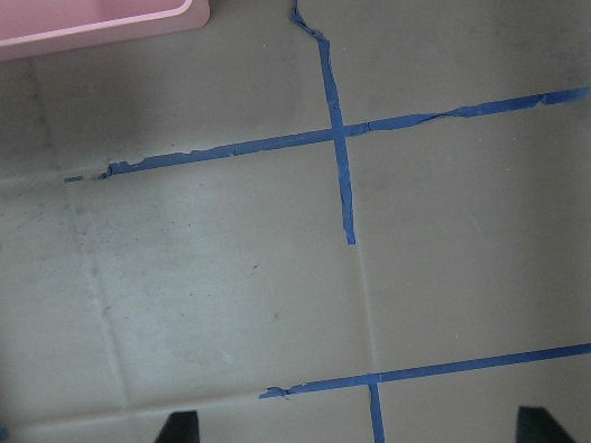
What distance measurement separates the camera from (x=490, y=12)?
43.3cm

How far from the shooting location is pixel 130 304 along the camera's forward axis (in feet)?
1.64

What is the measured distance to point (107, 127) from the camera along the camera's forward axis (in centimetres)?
46.8

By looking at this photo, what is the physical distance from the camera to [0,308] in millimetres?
508

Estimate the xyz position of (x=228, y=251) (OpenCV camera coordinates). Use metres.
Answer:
(-0.062, 0.028, 0.485)

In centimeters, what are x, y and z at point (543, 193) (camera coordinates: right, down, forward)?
(22.2, -2.5, 46.1)

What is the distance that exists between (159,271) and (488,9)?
369mm

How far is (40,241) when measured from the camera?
1.614 ft

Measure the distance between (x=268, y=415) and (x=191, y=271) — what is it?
0.540 feet

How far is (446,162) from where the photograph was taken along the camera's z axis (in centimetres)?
45.9

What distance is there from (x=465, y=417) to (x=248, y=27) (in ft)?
1.38

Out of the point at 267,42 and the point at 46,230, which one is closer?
the point at 267,42

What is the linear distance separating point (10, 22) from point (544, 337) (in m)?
0.56

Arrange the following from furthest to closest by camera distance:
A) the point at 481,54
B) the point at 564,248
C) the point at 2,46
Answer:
the point at 564,248 → the point at 481,54 → the point at 2,46

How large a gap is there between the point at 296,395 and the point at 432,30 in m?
0.36

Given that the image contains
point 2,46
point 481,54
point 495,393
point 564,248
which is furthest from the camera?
point 495,393

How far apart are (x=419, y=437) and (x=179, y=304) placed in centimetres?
27.3

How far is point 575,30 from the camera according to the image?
1.417 ft

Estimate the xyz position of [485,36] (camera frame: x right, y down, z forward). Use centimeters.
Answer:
(16.0, -15.6, 43.7)

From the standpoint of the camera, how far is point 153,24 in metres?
0.38

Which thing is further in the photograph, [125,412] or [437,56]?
[125,412]

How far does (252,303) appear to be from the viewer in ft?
1.62

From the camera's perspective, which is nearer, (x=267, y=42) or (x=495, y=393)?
(x=267, y=42)
